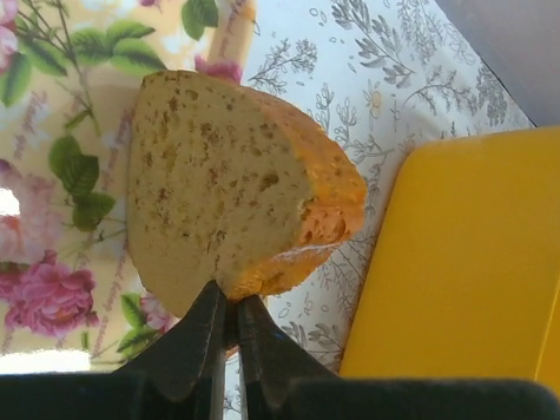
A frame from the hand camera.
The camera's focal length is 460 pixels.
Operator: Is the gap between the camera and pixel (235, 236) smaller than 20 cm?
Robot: yes
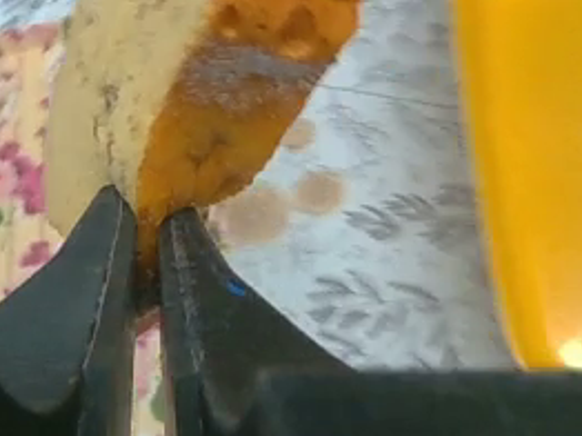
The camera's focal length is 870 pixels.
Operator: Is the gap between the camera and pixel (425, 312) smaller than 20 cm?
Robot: no
